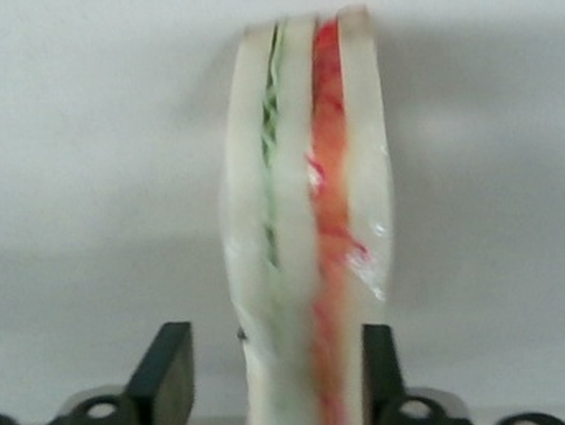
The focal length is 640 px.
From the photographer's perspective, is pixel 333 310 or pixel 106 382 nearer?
pixel 333 310

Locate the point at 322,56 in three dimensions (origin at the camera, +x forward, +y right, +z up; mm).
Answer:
(196, 13, 49)

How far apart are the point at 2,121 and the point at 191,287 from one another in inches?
3.74

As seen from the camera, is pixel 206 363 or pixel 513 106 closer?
pixel 513 106

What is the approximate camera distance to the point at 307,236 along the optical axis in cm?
17.8

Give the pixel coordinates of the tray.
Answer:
(12, 76)

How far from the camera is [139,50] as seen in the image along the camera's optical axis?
0.23 meters

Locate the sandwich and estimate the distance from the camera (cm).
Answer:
(308, 193), 17.5 cm

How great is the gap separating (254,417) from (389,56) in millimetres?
130

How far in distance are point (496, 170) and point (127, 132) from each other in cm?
14.1

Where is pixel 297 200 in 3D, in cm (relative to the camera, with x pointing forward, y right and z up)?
(17.5, 0.4, 0.4)

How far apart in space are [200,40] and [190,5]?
12mm

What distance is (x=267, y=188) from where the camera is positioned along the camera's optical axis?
17.6cm

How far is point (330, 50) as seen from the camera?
0.20 metres

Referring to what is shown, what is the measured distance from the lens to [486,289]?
26.5 centimetres

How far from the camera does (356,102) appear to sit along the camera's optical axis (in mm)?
181

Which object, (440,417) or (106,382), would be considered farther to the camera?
(106,382)

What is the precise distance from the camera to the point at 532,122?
9.29 inches

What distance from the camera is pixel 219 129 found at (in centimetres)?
23.7
